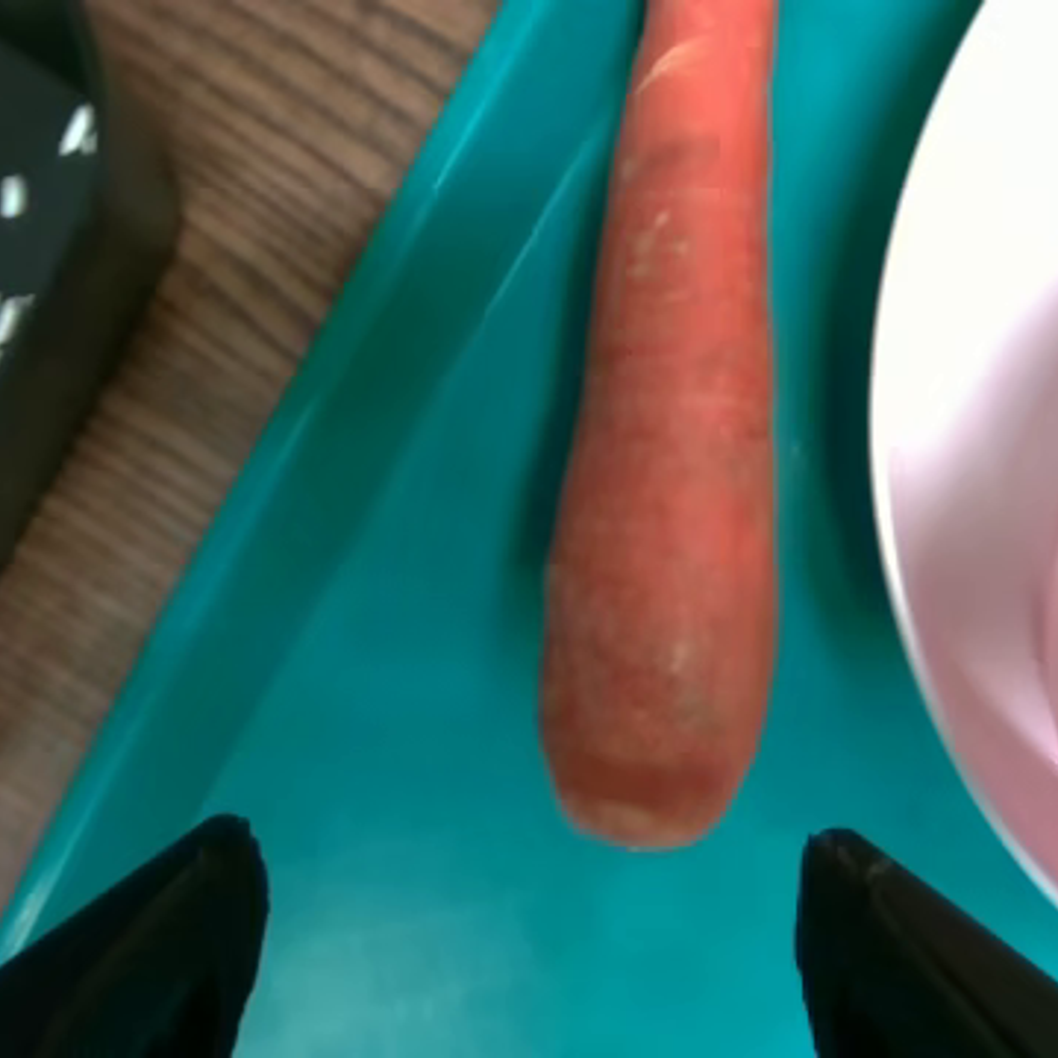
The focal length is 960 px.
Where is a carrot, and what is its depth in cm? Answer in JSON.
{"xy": [659, 577], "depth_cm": 11.4}
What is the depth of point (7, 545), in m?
0.139
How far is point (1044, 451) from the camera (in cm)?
13.1
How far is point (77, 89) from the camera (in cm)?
13.3
